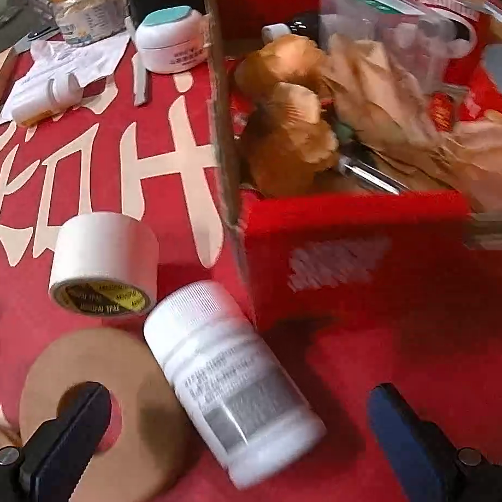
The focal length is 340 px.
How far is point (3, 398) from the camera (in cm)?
14.7
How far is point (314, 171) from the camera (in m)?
0.16
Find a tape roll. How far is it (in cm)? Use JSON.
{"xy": [105, 259], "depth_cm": 12.0}
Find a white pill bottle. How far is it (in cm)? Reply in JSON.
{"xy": [233, 387], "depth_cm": 10.3}
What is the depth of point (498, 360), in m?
0.13
